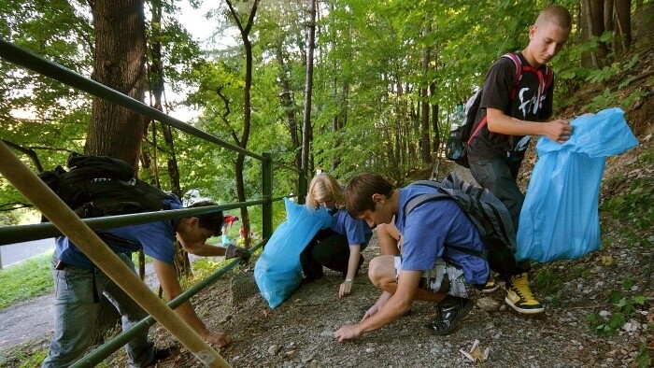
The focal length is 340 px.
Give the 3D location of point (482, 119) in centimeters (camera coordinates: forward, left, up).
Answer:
(214, -97, 40)

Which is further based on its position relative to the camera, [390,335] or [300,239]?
[300,239]

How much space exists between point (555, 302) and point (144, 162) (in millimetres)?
8252

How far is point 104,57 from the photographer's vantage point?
12.9 feet

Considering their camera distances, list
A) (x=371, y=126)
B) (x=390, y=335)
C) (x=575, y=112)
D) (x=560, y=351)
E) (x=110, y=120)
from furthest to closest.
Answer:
(x=371, y=126) → (x=575, y=112) → (x=110, y=120) → (x=390, y=335) → (x=560, y=351)

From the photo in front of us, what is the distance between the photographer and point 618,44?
194 inches

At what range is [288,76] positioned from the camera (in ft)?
46.0

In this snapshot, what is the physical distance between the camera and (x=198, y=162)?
948 cm

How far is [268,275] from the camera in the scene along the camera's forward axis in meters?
2.58

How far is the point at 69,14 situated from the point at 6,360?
5635mm

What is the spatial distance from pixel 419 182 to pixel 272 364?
1302mm

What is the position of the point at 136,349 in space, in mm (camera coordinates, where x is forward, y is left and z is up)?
(2250, 1242, -1083)

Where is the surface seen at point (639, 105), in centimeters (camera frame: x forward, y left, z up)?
(409, -371, 94)

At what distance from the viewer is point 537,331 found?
1.85 m

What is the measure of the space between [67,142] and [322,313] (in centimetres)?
704

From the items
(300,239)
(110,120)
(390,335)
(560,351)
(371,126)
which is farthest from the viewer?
(371,126)

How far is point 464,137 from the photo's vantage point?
231cm

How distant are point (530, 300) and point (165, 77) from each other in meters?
8.30

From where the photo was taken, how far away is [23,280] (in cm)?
1675

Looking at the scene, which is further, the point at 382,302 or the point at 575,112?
the point at 575,112

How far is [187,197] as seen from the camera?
9.48m

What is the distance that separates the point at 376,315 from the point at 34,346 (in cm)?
732

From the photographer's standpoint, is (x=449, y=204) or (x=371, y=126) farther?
(x=371, y=126)
